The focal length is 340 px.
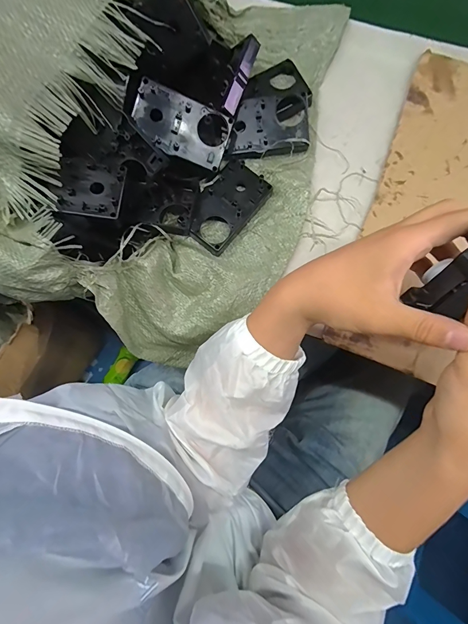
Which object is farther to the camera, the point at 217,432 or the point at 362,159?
the point at 362,159

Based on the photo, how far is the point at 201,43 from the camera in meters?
0.34

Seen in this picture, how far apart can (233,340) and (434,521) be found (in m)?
0.21

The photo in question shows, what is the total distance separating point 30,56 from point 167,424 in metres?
0.34

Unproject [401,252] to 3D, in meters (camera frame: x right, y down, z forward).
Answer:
(0.117, -0.041, 0.234)

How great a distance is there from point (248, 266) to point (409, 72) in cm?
32.0

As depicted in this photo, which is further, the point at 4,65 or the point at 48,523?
the point at 4,65

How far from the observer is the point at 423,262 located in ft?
0.85

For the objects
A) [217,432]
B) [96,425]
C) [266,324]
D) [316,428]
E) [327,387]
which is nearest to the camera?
[96,425]

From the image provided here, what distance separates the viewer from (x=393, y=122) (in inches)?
16.04

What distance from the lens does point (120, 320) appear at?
0.34 m

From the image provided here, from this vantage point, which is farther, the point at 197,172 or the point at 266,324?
the point at 197,172

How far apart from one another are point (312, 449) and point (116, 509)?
31.3 centimetres

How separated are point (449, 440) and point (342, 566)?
14.8 centimetres

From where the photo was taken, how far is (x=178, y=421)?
33.0 centimetres

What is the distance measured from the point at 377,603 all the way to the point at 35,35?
1.832 feet

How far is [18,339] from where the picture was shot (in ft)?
2.43

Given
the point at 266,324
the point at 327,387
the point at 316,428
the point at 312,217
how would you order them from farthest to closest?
the point at 327,387 > the point at 316,428 > the point at 312,217 > the point at 266,324

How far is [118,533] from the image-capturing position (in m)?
0.19

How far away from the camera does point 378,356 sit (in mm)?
348

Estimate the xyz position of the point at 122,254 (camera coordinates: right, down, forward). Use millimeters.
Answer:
(-112, -58, 337)

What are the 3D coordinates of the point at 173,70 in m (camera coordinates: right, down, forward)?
(-0.063, -0.251, 0.349)

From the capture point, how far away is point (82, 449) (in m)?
0.23
